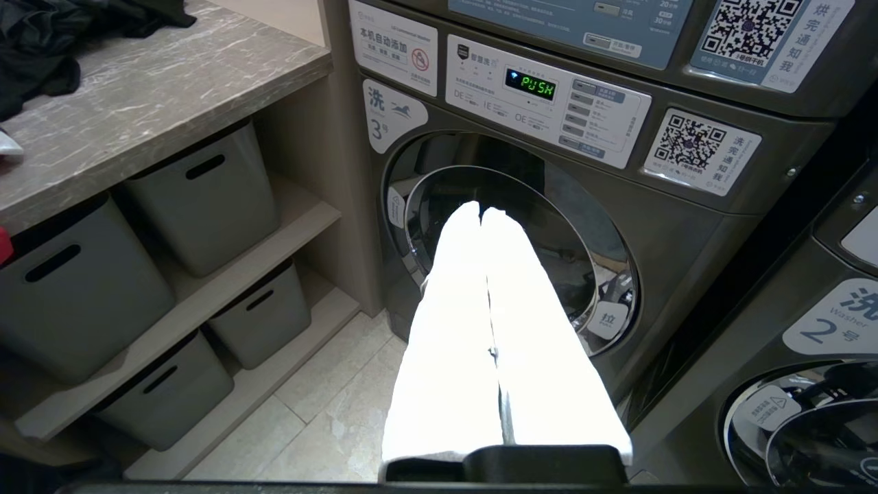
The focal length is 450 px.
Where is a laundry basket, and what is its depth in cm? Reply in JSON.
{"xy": [202, 194], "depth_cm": 84.7}
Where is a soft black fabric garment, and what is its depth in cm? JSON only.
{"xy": [44, 25], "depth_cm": 69.1}
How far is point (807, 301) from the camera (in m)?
0.539
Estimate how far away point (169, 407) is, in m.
1.061
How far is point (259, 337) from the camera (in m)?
1.217
